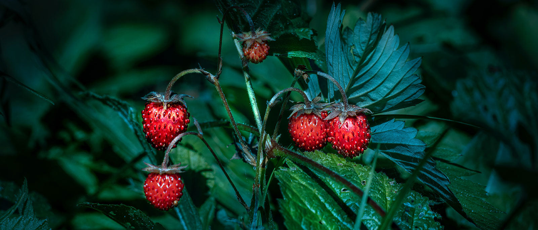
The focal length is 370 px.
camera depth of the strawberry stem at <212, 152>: 0.093 m
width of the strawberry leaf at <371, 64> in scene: 0.025 m
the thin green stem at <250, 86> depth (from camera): 0.102 m
